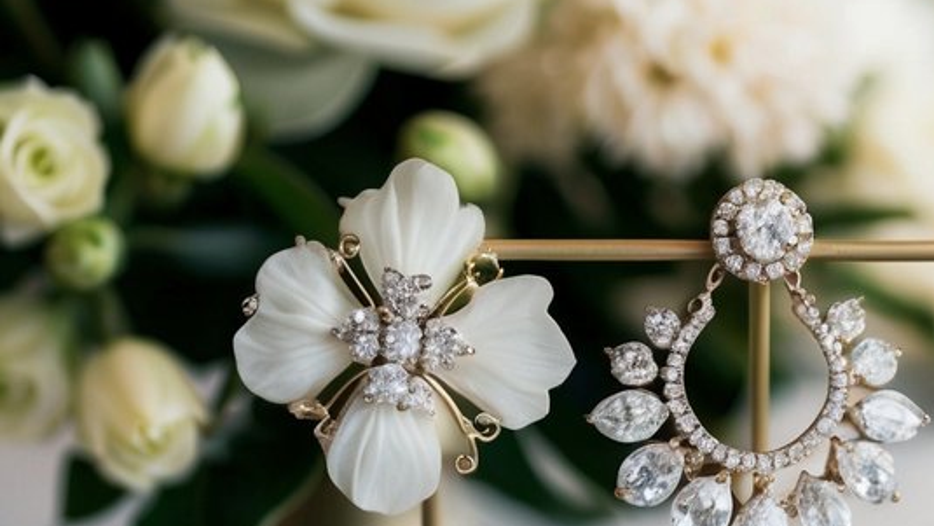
Could you tell me whether the white flower-shaped earring at (400, 341) would fit into a gap 30 mm wide?

no

